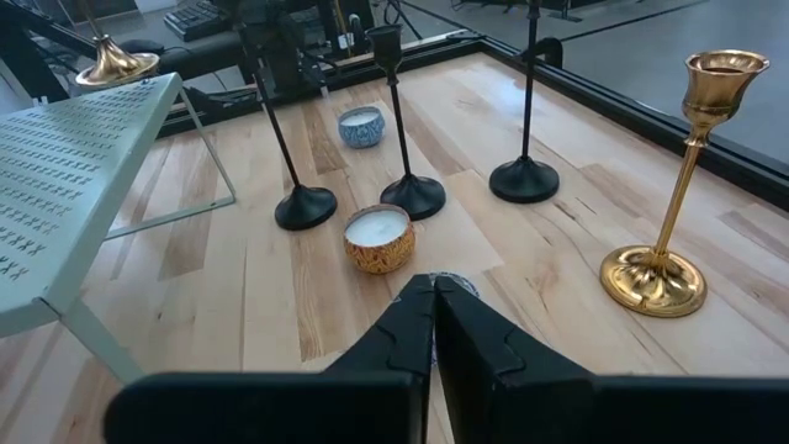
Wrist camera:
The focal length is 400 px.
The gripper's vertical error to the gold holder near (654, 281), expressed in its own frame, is 77 millimeters down.
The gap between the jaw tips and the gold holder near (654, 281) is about 234 millimeters.
